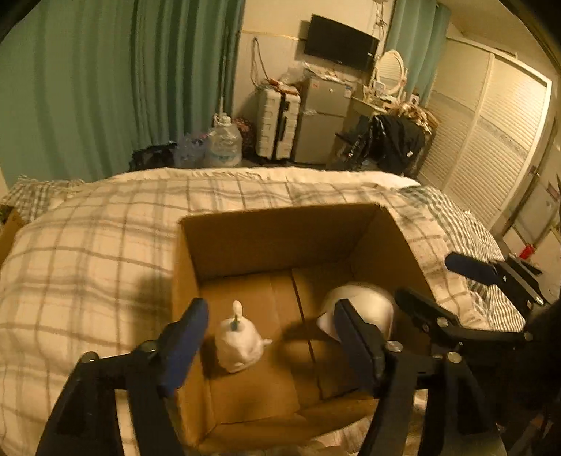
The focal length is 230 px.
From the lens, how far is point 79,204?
0.240m

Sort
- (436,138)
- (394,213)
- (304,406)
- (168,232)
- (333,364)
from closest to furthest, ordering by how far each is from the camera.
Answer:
(304,406)
(333,364)
(168,232)
(394,213)
(436,138)

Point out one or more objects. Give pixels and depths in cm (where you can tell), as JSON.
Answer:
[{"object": "white suitcase", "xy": [277, 125], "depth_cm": 167.3}, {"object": "plaid cover", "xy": [96, 250], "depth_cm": 19.5}, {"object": "wall TV", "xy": [339, 43]}, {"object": "small fridge", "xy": [323, 118], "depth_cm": 172.7}, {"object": "open cardboard box", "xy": [279, 242], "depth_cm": 24.3}, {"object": "water jug", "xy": [224, 140]}]

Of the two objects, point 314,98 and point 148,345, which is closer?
point 148,345

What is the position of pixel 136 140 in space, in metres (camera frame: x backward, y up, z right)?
(-1.696, 0.853, -1.334)

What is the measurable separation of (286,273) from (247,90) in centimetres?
200.9

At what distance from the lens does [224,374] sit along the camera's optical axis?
193 millimetres

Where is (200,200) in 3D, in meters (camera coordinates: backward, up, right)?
(-0.328, 0.043, -0.121)

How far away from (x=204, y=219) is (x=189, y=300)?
0.073 m

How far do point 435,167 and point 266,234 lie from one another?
2748 mm

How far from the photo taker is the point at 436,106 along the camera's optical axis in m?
1.923

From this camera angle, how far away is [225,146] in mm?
1448

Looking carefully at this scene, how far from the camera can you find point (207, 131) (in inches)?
75.25

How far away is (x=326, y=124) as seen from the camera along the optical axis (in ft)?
5.821

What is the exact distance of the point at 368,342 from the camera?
7.6cm

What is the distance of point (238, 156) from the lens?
1.578m

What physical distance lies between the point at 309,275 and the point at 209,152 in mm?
1442

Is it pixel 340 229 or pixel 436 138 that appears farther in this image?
pixel 436 138
